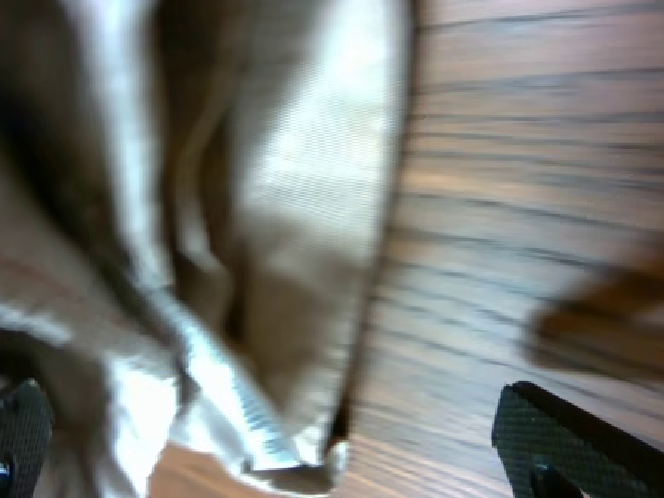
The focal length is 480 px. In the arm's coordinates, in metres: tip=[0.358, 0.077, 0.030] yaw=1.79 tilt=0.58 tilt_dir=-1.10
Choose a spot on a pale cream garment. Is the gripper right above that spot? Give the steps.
Pale cream garment: at (215, 238)
Going straight down, the gripper lands at: (352, 301)
Gap right in the image ≈ -0.036 m
Gap up in the image ≈ 0.011 m
Image right, in the arm's axes = (cos(yaw), sin(yaw)) = (cos(1.79), sin(1.79)) = (-0.217, 0.976)
Image up, in the arm's axes = (-sin(yaw), cos(yaw)) = (-0.976, -0.217)
Move = gap right × image right + gap up × image up = -0.036 × (-0.217, 0.976) + 0.011 × (-0.976, -0.217) = (-0.003, -0.038) m
New position = tip + move = (0.358, 0.077) + (-0.003, -0.038) = (0.355, 0.039) m
Distance to move = √((-0.003)² + (-0.038)²) = 0.038 m
Lined up (within 0.02 m)? 0.038 ≥ 0.02, so no
